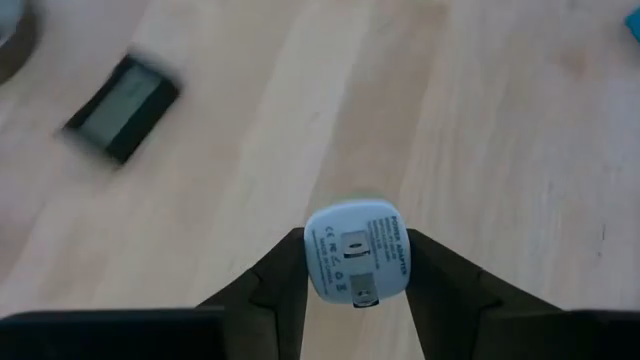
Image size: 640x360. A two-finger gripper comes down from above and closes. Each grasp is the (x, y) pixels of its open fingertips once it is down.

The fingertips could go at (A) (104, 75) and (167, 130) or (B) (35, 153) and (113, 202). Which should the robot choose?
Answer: A

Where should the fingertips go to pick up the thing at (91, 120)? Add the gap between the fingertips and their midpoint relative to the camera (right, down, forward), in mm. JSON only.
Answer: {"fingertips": [[92, 89], [165, 136]], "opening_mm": 56, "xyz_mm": [-113, -42, 187]}

